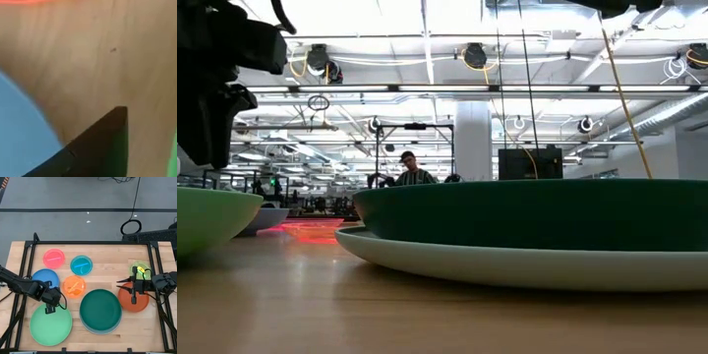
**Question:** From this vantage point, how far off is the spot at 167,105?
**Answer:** 17.1 centimetres

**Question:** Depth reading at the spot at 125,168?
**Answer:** 10.1 centimetres

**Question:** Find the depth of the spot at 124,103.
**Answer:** 17.5 centimetres

